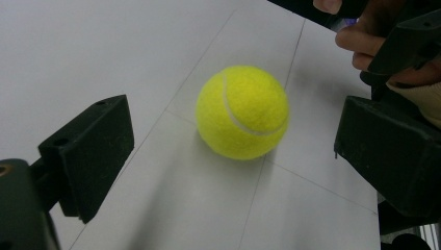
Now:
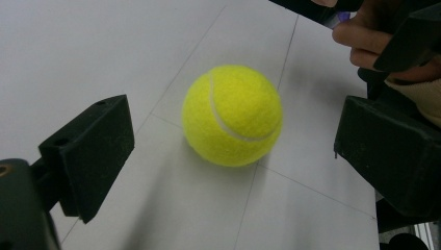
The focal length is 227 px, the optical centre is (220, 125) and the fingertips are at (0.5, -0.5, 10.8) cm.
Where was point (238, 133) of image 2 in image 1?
[248, 128]
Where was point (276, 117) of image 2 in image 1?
[283, 113]
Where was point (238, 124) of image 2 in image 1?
[249, 119]
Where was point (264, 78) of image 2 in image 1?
[273, 78]
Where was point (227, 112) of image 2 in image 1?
[239, 108]
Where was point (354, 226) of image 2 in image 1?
[355, 220]
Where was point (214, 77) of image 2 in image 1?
[227, 76]
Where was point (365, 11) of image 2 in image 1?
[366, 18]
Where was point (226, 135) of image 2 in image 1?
[237, 129]
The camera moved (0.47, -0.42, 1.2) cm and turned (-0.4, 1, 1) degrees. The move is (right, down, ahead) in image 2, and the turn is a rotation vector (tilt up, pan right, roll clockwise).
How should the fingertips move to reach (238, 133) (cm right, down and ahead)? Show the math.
Match in image 1: (248, 128)
Lens distortion: small
With the camera's turn undone = (248, 128) rotated by (0.4, -1, -1) degrees = (244, 126)
Parallax in y = 126 - 133 = -7 px, too small to triangulate
Depth by eye ≈ 12.2 cm
Right of the camera = (x - centre x) × depth / focal length = (238 - 220) × 12.2 / 227 = 1.0 cm
Down from the camera = (y - centre y) × depth / focal length = (133 - 125) × 12.2 / 227 = 0.4 cm
From the fingertips = (right, down, depth) - fingertips = (1.0, 0.4, 12.2) - (0.5, -0.5, 10.8) = (0.5, 0.9, 1.4) cm
Between the fingers? maybe
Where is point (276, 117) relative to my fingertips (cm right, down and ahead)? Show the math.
Match in image 1: (283, 113)
Lens distortion: small
With the camera's turn undone = (283, 113) rotated by (0.4, -1, -1) degrees = (279, 110)
Parallax in y = 110 - 117 = -7 px, too small to triangulate
Depth by eye ≈ 13.1 cm
Right of the camera = (x - centre x) × depth / focal length = (276 - 220) × 13.1 / 227 = 3.2 cm
Down from the camera = (y - centre y) × depth / focal length = (117 - 125) × 13.1 / 227 = -0.5 cm
From the fingertips = (right, down, depth) - fingertips = (3.2, -0.5, 13.1) - (0.5, -0.5, 10.8) = (2.7, 0.0, 2.3) cm
Between the fingers? no
